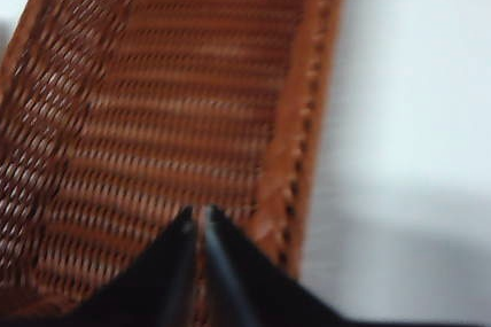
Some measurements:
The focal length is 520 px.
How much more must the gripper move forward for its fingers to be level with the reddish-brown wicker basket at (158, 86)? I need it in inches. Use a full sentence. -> Moving straight along its axis, the tool tip reaches the level of the reddish-brown wicker basket at (158, 86) after 8.5 inches.
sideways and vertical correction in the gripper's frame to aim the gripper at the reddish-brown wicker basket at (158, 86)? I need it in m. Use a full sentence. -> The in-plane displacement from the gripper axis to the reddish-brown wicker basket at (158, 86) amounts to 0.028 meters to the left and 0.029 meters down.
